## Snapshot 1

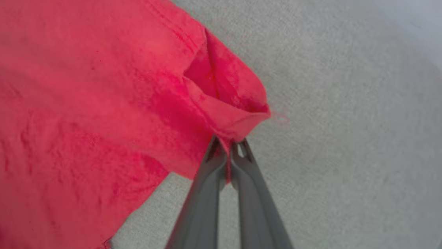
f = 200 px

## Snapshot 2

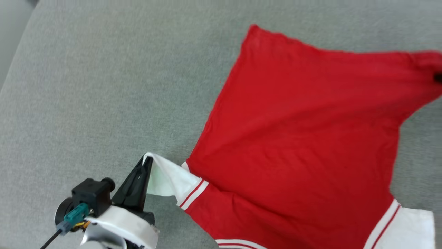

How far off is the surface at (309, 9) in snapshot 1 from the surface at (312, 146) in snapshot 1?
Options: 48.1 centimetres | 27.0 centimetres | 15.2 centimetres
15.2 centimetres

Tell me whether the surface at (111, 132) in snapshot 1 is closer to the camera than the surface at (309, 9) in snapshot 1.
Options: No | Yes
Yes

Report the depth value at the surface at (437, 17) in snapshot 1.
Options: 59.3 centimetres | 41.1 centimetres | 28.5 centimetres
28.5 centimetres

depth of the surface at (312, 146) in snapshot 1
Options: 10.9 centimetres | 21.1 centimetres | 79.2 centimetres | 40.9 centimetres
21.1 centimetres

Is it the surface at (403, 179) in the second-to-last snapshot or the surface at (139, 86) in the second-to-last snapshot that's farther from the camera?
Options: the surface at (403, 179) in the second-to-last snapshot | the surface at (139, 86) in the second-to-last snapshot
the surface at (403, 179) in the second-to-last snapshot

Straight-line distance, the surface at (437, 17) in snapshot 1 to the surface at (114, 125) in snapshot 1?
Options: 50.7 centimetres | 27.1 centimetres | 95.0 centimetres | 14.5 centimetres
50.7 centimetres

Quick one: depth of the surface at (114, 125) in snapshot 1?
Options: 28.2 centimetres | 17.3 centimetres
17.3 centimetres

